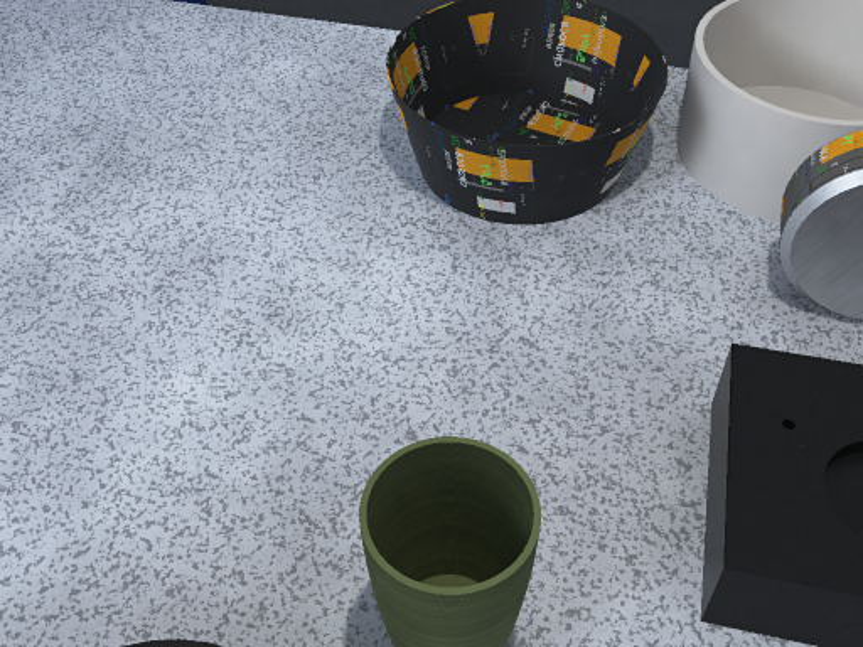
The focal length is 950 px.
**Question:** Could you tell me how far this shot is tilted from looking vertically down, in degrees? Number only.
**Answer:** 43

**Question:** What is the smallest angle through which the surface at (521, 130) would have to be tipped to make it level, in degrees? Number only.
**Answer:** 0

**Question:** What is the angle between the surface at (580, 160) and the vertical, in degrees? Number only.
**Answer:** 14

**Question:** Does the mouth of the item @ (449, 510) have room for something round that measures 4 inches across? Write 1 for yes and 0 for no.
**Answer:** 0

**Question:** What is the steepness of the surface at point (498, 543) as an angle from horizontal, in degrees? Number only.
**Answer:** 85

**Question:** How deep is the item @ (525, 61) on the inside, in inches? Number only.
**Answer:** 2

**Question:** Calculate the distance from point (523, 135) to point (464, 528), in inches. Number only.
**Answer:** 10

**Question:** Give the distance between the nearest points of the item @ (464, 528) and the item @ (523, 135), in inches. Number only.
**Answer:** 7

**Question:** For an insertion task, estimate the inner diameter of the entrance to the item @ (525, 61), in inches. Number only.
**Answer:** 5

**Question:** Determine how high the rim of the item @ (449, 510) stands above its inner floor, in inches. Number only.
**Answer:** 3

